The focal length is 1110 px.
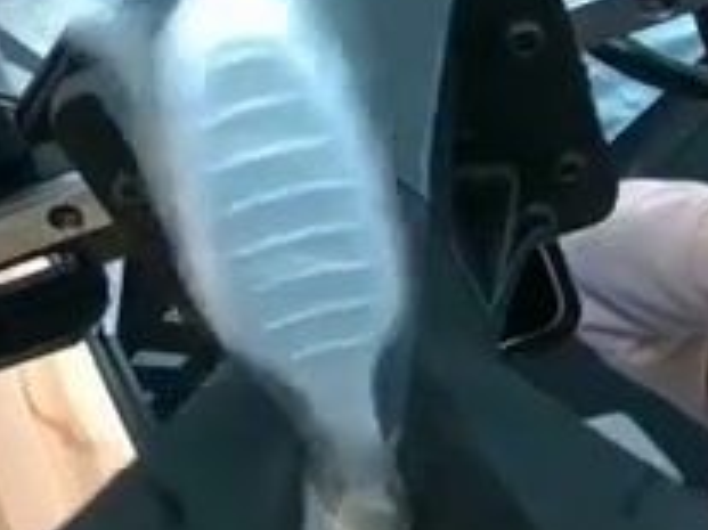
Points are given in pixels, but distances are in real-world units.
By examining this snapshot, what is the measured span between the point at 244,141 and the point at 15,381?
0.437 metres

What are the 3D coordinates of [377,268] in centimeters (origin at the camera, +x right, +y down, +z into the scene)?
(0.2, 0.0, 9.0)

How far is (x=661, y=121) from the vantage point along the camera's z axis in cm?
229.6

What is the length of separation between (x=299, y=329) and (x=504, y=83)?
8.2cm

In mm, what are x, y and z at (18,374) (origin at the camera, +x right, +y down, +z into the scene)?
(-154, 50, 499)

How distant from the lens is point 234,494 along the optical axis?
7.0cm

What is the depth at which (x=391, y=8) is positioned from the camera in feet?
0.478

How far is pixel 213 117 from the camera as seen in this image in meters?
0.085

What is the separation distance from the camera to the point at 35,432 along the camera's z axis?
478 mm

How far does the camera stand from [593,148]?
17.2 cm

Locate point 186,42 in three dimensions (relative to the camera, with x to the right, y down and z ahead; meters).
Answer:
(-0.013, -0.017, 0.085)

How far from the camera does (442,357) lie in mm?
96

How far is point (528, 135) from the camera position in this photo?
167mm

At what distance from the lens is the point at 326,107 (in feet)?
0.286
